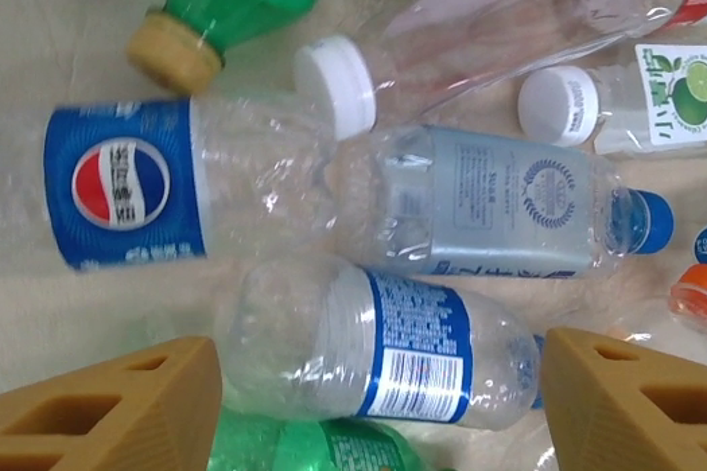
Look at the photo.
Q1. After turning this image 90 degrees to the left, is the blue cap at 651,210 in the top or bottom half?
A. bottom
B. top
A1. B

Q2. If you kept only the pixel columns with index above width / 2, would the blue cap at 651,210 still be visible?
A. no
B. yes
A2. B

